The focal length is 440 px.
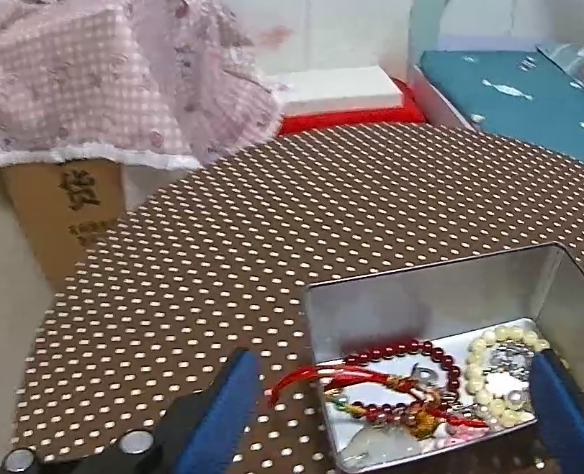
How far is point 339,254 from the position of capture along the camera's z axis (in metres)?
0.32

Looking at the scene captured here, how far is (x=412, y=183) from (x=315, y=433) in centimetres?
24.3

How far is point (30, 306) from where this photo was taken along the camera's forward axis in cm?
103.2

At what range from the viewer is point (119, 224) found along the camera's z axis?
0.38m

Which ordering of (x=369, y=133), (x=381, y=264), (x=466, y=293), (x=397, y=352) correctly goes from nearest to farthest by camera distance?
(x=466, y=293) < (x=397, y=352) < (x=381, y=264) < (x=369, y=133)

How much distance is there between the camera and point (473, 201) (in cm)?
35.2

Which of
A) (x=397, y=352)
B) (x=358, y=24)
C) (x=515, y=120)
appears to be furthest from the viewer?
(x=358, y=24)

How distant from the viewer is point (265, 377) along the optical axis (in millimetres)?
247

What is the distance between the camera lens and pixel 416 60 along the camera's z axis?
4.883ft

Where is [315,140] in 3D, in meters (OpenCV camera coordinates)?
(0.023, -0.100, 0.454)

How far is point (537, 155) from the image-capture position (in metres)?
0.40

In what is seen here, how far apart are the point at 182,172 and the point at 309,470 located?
742 mm

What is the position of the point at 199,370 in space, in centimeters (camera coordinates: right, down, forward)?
(-5.8, 7.9, 25.5)

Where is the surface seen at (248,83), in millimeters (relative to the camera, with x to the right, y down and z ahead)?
(-146, -465, 1295)

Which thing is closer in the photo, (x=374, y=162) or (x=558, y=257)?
(x=558, y=257)

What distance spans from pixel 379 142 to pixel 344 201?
0.11 meters

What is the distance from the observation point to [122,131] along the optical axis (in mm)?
845

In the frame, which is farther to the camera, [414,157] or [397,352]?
[414,157]

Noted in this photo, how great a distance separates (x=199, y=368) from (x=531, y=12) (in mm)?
1746

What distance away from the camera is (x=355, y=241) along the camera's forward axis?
0.33 metres

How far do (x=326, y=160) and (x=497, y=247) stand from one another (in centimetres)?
18.6

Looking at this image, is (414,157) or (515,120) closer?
(414,157)

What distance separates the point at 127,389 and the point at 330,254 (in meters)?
0.17
